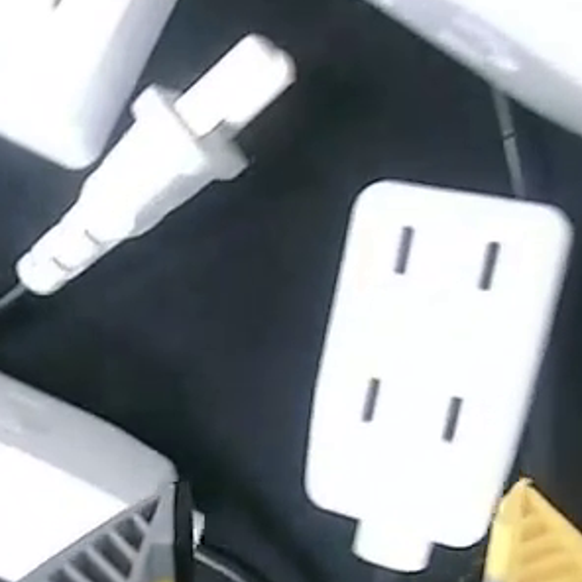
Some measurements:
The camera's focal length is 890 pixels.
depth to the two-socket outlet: 12.6 cm
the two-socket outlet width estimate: 3.0 cm
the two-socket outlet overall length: 5.7 cm
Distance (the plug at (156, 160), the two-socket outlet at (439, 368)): 5.1 cm
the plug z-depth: 13.2 cm
